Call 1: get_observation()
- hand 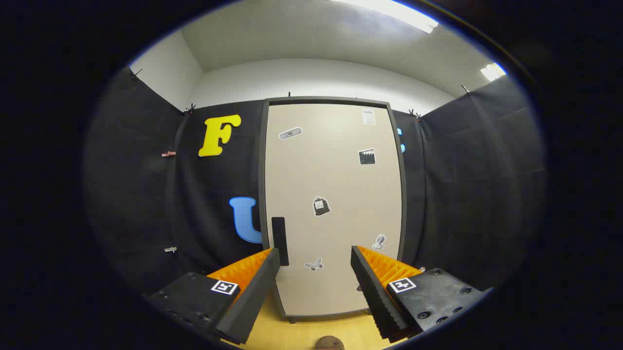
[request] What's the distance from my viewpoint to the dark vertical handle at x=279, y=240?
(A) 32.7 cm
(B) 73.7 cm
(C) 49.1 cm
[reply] A
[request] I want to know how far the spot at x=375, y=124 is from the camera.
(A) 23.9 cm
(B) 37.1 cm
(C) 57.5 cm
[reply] B
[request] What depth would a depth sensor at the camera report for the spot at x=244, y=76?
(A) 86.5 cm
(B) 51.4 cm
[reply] A
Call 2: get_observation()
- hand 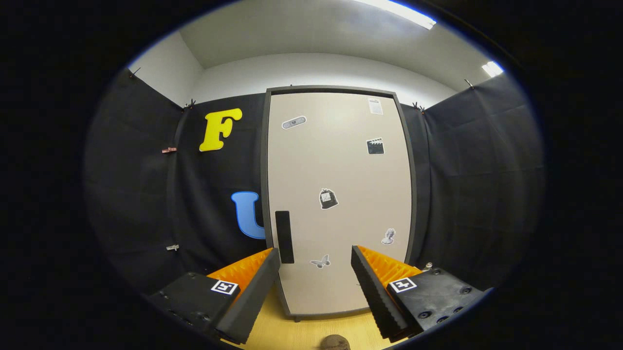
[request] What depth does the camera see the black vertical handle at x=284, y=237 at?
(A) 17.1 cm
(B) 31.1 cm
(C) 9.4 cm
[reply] B
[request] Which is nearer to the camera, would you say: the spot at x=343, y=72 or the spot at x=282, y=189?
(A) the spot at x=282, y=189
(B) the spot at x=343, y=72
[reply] A
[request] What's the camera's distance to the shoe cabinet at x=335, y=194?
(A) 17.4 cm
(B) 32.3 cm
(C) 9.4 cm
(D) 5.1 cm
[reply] B
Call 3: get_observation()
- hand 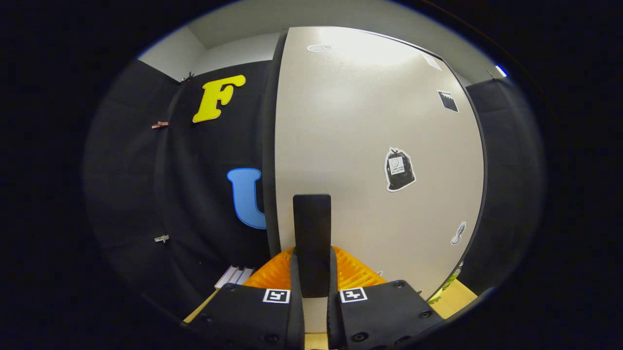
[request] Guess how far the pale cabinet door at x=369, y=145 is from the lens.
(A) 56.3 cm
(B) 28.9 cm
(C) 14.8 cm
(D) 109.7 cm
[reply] C
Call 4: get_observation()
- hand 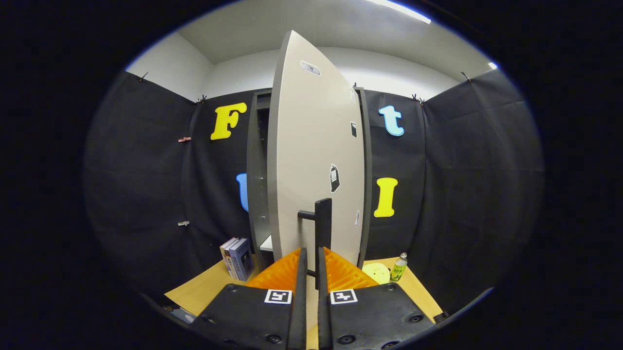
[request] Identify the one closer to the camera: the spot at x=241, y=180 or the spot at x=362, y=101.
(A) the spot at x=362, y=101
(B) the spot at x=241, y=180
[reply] A
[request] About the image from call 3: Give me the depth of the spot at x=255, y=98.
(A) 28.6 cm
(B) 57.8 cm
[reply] B
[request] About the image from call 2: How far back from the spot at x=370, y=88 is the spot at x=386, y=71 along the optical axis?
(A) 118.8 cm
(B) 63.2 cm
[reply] B
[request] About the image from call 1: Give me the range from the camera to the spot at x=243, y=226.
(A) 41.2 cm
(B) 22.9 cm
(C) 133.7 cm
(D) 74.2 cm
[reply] D
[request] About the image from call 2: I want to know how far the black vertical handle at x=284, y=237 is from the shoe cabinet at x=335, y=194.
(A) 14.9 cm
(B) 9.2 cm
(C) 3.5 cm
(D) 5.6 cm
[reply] A
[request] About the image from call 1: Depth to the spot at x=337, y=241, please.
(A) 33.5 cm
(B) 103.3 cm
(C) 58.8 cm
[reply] A
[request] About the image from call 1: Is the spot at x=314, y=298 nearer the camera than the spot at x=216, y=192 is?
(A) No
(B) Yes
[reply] B
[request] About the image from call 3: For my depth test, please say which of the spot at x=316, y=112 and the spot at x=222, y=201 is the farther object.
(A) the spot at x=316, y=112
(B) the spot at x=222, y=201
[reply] B
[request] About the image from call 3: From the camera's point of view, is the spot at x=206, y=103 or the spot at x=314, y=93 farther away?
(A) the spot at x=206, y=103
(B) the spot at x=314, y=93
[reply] A
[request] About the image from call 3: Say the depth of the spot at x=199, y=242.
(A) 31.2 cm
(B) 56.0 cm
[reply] B
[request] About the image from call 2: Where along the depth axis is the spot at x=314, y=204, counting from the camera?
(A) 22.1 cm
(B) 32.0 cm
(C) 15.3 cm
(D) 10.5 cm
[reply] B
